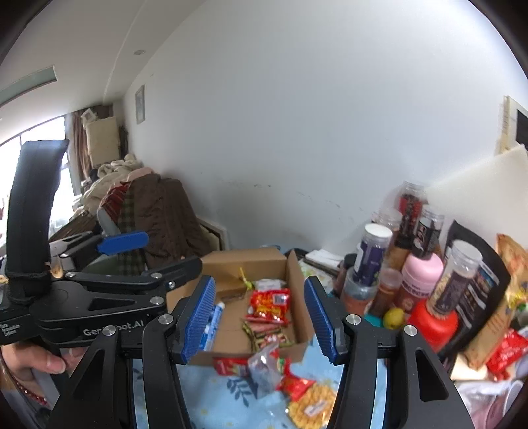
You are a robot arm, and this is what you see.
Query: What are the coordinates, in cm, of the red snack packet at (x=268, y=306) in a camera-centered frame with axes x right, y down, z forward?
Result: 1.7, 17.5, 41.4
